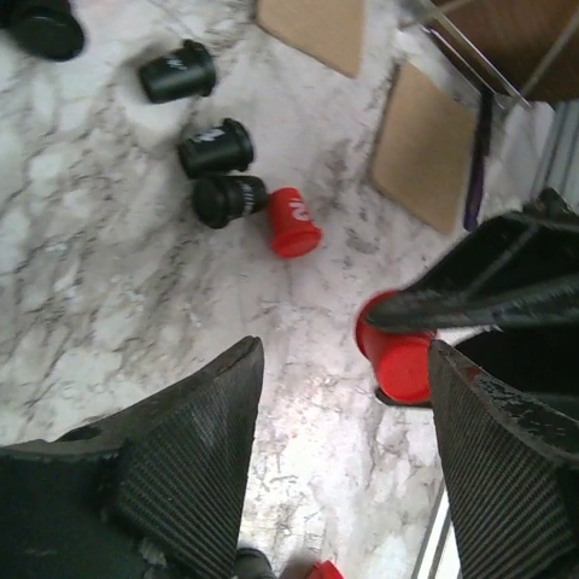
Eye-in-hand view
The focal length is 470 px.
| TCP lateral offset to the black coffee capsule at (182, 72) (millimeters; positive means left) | +100 |
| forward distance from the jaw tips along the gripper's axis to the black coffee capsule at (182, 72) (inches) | 8.5 |
